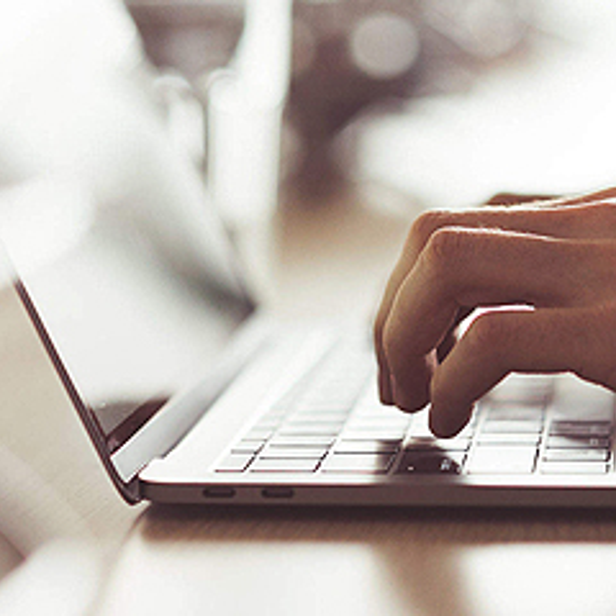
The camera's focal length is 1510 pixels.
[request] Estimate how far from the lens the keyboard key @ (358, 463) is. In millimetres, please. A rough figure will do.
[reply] 403 millimeters
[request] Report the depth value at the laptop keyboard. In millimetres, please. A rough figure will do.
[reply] 419 millimeters
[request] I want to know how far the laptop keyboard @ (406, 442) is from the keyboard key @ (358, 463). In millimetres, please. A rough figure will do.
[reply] 22 millimeters
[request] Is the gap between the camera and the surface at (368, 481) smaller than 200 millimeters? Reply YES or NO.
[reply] NO
